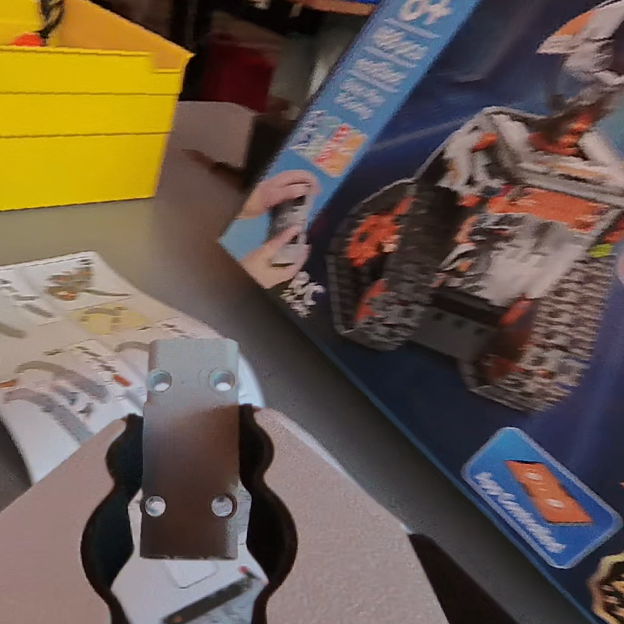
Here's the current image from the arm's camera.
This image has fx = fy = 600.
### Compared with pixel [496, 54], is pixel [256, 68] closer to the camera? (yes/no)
no

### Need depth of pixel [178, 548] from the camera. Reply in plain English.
It's about 12.8 centimeters away.

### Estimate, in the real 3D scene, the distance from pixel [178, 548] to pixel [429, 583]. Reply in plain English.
Around 6.7 centimeters, point to point.

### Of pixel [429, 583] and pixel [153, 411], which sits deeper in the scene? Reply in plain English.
That would be pixel [153, 411].

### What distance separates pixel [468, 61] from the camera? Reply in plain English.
It's roughly 33.5 centimeters from the lens.

